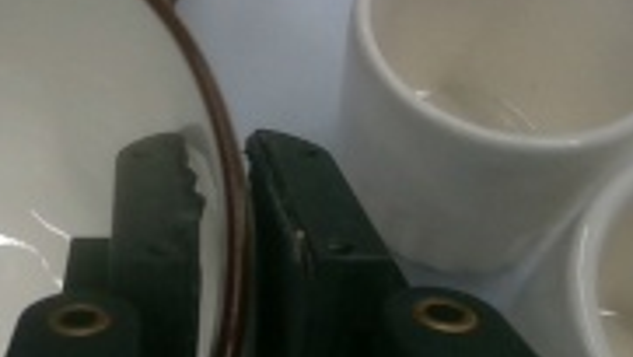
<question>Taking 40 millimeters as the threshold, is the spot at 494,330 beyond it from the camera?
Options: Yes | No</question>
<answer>Yes</answer>
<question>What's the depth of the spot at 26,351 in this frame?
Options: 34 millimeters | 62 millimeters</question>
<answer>62 millimeters</answer>
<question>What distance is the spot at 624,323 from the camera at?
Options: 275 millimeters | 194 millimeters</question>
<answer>194 millimeters</answer>
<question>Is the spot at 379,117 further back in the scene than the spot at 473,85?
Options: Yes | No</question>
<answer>No</answer>
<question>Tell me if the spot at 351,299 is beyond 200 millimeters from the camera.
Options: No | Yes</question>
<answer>No</answer>
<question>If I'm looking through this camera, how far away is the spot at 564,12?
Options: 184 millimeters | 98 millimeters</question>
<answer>184 millimeters</answer>
